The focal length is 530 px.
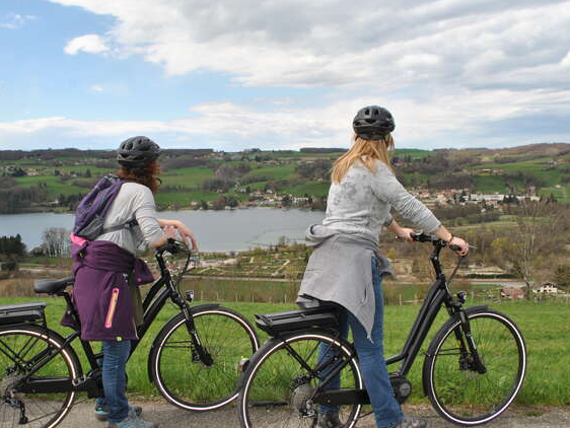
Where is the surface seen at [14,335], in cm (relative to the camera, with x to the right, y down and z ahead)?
(-182, 82, 362)

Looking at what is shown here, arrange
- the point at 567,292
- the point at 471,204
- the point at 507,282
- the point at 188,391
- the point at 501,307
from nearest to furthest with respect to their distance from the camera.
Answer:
the point at 188,391 < the point at 501,307 < the point at 567,292 < the point at 507,282 < the point at 471,204

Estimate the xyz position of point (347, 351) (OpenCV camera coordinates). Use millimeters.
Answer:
(402, 887, 3440)

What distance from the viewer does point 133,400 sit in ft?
13.8

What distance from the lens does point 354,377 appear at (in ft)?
11.5

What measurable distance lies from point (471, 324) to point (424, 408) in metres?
0.73

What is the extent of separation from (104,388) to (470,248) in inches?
107

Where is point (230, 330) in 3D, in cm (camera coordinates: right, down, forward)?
(-43, 92, 422)

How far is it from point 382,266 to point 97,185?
198 cm

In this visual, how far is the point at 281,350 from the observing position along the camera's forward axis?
132 inches

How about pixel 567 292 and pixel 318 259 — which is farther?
pixel 567 292

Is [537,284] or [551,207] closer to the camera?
[551,207]

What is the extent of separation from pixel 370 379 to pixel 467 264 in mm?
48217

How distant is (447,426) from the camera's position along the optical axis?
366cm

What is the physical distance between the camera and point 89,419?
3.82 metres

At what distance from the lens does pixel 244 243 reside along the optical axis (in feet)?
255

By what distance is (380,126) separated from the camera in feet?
11.1

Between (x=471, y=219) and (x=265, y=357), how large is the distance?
5601cm

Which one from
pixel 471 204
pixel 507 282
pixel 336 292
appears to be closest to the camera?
pixel 336 292

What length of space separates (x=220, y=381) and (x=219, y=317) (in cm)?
49

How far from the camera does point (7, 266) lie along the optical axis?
5452 cm

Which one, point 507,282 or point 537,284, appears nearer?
point 537,284

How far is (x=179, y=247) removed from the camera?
3916 millimetres
